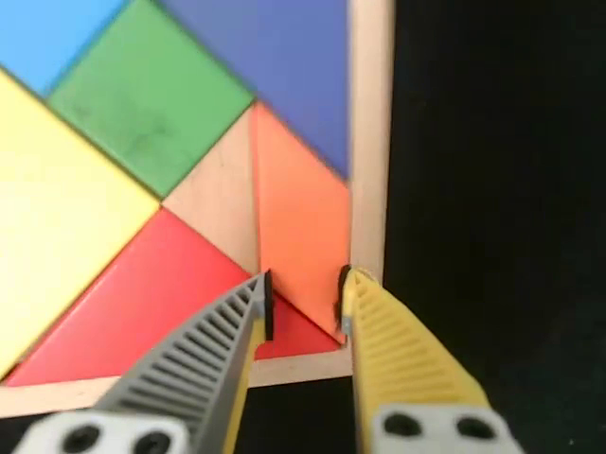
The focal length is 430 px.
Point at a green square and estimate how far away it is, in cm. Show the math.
Location: (147, 99)
Edge pixels: (101, 149), (197, 43)
Apparent size = sqrt((197 - 101)^2 + (149 - 43)^2) = 143 px
Real size ≈ 3.6 cm
Depth = focal length * real size / apparent size = 430 * 3.6 / 143 = 10.8 cm
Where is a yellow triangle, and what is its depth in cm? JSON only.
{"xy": [57, 199], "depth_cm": 11.1}
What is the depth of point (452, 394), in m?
0.08
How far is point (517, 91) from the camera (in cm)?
12.7
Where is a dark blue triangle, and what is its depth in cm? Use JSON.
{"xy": [285, 57], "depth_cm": 11.0}
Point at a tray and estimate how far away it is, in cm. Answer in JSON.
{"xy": [371, 113], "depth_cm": 11.8}
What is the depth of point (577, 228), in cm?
14.3
